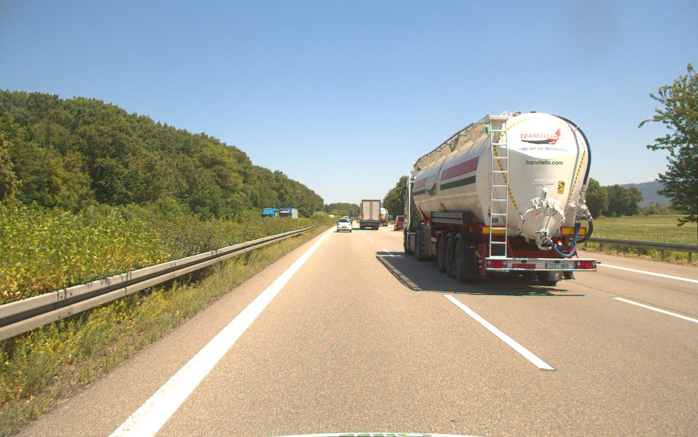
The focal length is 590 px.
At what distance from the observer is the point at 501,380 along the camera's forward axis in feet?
18.8

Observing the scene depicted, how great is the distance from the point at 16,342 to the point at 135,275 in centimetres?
283

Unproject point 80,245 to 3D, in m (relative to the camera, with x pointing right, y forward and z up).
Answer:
(-3.10, 6.65, -0.34)

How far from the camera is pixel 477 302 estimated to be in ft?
36.1

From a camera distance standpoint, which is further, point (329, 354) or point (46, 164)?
point (46, 164)

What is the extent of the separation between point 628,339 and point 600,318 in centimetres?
167

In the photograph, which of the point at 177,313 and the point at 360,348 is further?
the point at 177,313

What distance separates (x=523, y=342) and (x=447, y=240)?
9244 mm

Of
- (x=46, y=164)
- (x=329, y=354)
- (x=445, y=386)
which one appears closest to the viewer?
(x=445, y=386)

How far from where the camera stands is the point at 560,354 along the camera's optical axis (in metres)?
6.77

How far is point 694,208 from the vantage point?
97.6ft

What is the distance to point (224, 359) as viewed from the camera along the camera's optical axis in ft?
21.0

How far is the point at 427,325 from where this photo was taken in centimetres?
862

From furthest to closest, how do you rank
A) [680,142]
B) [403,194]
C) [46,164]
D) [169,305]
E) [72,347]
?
[46,164] → [680,142] → [403,194] → [169,305] → [72,347]

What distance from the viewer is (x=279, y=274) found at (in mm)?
16098

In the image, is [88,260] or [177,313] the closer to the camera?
[88,260]

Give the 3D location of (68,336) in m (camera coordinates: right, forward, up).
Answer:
(-2.73, 5.60, -1.10)

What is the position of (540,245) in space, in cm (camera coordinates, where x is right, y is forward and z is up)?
(418, 1319, -66)

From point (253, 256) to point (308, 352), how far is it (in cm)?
1324

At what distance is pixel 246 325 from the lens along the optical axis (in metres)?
8.40

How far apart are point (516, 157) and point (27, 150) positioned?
76677mm

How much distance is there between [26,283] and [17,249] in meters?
0.54

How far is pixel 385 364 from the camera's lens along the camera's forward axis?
6.15 metres
